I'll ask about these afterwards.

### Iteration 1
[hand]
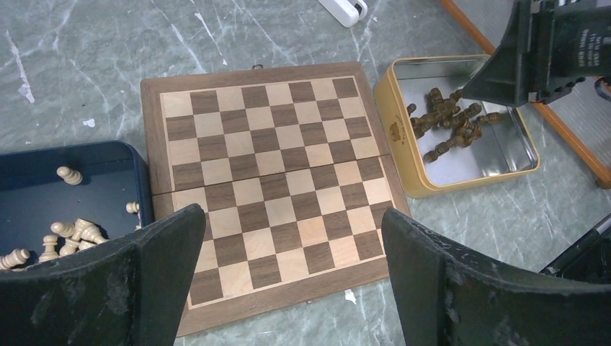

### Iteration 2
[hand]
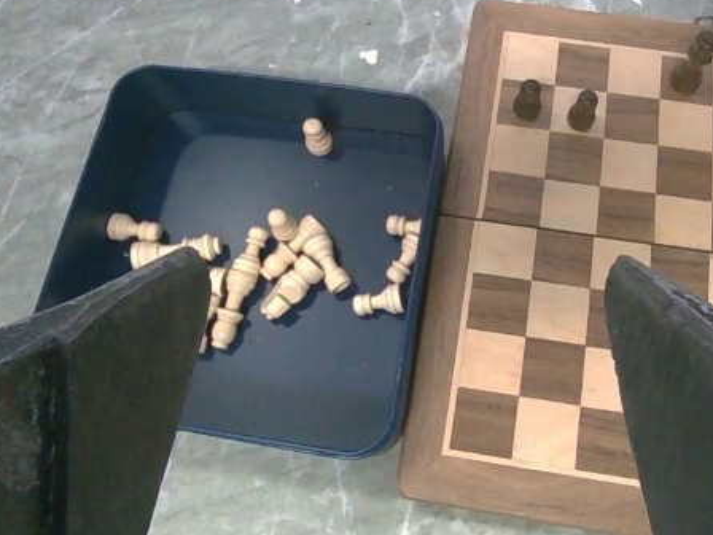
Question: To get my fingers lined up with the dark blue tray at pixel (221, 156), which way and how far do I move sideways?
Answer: Left 124 millimeters.


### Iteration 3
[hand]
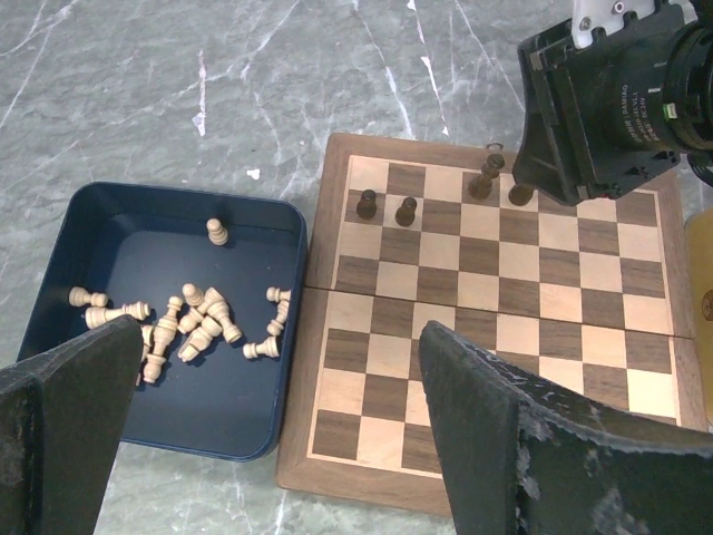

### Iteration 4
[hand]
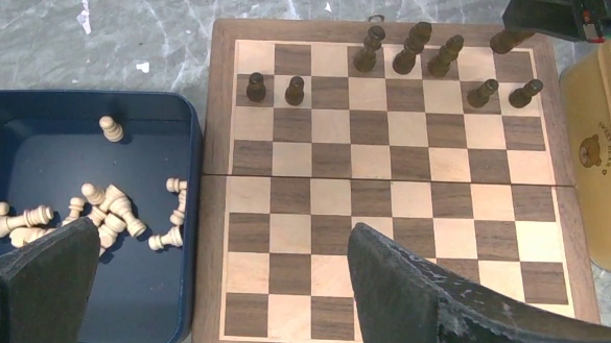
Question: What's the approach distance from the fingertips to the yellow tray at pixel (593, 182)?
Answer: Roughly 136 millimeters.


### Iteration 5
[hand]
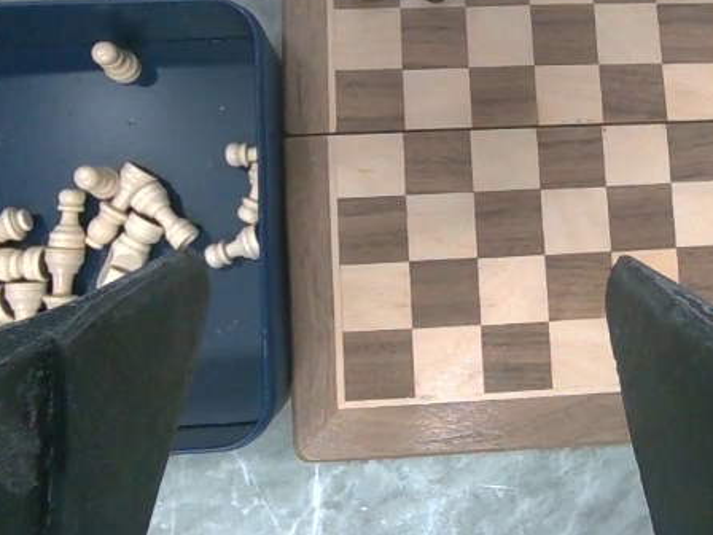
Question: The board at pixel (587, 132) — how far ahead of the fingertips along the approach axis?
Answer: Roughly 140 millimeters.


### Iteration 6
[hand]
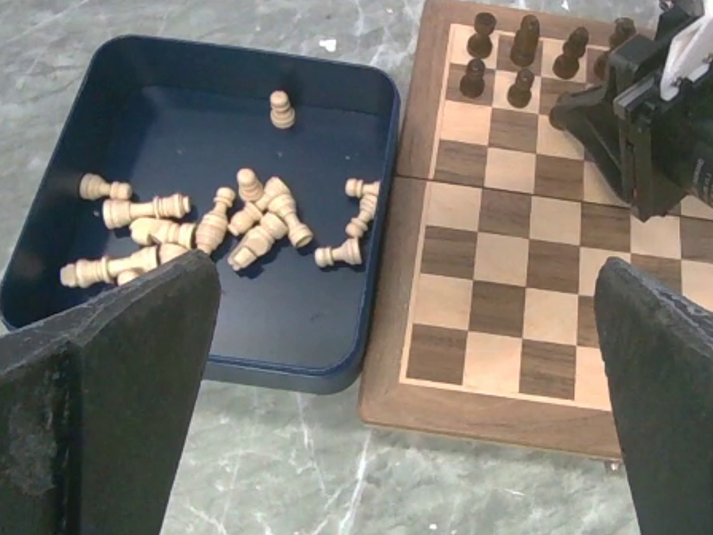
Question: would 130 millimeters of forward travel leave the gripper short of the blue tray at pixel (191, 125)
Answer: Yes.

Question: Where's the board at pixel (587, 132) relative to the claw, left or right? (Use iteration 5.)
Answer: Right.

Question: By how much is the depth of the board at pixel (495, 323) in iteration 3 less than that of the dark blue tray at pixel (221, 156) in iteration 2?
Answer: 64 millimeters.

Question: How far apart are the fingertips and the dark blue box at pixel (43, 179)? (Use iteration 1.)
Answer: Roughly 328 millimeters.

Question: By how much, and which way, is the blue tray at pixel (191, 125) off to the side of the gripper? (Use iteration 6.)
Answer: Left 155 millimeters.

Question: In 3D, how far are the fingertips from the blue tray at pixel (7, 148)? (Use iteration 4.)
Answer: Roughly 311 millimeters.

